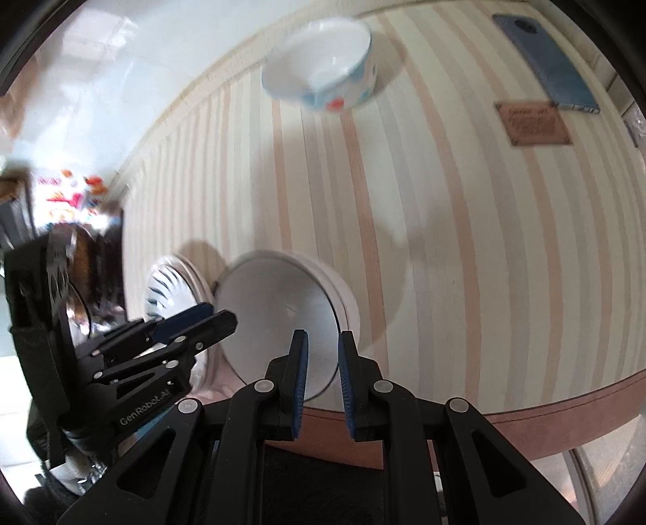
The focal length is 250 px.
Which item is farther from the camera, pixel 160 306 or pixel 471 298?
pixel 160 306

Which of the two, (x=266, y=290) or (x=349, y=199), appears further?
(x=349, y=199)

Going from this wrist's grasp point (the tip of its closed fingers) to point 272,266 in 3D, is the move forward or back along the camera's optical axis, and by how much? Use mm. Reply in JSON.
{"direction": "forward", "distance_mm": 44}

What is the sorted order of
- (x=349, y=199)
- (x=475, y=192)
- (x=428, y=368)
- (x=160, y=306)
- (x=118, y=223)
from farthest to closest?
(x=118, y=223)
(x=160, y=306)
(x=349, y=199)
(x=428, y=368)
(x=475, y=192)

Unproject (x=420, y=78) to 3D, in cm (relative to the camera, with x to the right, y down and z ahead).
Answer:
(9.5, -18.4, 16.7)

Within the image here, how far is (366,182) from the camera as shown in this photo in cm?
20.3

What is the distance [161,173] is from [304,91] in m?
0.34

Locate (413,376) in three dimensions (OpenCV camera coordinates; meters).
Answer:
(0.079, 0.088, 0.189)

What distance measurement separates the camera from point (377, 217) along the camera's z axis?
0.20 meters

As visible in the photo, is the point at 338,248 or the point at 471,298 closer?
the point at 471,298

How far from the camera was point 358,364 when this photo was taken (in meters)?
0.09

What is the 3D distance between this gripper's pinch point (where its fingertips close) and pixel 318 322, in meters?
0.04

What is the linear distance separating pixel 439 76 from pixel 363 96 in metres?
0.08

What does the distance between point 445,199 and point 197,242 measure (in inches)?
12.14

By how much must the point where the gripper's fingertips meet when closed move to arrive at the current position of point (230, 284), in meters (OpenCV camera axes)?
(-0.072, -0.028, 0.056)

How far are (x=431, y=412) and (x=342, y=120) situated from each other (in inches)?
9.51

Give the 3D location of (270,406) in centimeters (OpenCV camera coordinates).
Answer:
(-1.6, 4.2, 6.9)

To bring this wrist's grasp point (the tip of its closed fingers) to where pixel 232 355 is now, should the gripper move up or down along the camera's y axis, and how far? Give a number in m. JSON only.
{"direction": "down", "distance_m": 0.029}

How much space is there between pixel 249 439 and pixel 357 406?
0.04 metres

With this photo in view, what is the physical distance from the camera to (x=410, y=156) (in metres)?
0.18

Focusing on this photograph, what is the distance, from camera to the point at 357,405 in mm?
70

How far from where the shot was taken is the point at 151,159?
0.41 metres

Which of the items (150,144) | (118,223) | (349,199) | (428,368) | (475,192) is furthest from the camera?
(118,223)

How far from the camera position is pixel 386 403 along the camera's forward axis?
0.219 feet

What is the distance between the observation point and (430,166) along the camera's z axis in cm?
17.5

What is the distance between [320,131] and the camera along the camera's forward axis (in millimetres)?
221

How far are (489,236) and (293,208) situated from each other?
0.18 meters
